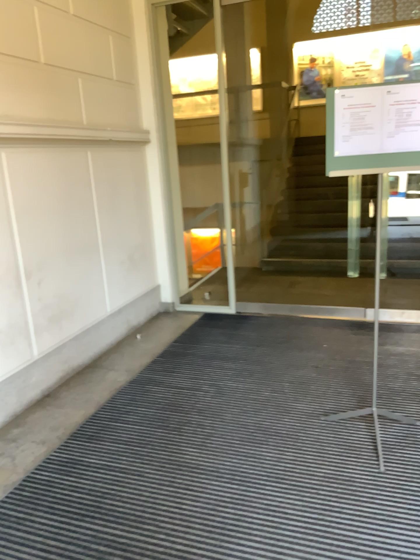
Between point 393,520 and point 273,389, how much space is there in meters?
1.24

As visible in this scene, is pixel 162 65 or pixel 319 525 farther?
pixel 162 65

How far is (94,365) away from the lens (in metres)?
3.67

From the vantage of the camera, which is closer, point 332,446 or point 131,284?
point 332,446

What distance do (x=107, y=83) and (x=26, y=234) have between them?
5.36 ft

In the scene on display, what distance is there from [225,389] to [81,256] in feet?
4.98

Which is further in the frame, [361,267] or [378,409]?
[361,267]

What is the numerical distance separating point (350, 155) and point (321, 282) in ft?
8.64

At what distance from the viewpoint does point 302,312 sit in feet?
14.9

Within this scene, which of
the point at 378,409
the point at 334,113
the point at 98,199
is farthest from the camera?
the point at 98,199

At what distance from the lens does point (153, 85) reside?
4445 mm

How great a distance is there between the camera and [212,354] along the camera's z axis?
12.4ft

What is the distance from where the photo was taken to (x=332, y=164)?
2279mm

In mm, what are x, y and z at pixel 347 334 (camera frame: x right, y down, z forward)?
(1182, 518, 3996)

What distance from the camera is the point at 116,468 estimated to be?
242 cm

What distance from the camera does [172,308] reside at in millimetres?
4938

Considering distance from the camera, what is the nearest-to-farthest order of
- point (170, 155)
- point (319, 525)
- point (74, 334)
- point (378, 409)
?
point (319, 525) < point (378, 409) < point (74, 334) < point (170, 155)

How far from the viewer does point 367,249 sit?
4.28 m

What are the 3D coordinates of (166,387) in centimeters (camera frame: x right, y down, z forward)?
(-30, 79, 325)

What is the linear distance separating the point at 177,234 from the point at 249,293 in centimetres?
98

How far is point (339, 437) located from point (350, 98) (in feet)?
5.75

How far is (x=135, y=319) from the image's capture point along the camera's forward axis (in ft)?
14.7

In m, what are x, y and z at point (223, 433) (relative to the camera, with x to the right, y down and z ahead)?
(0.08, 0.91, 2.68)
